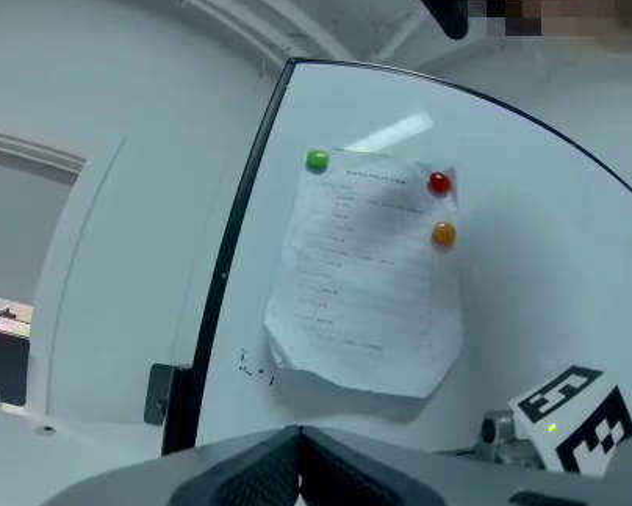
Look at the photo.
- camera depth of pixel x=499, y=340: 23.4 cm.
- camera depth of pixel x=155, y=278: 80.8 cm.
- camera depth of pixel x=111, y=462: 32.0 cm.
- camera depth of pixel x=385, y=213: 28.9 cm.
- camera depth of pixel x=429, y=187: 30.6 cm.
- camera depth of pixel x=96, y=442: 37.5 cm.
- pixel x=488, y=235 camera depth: 28.3 cm.
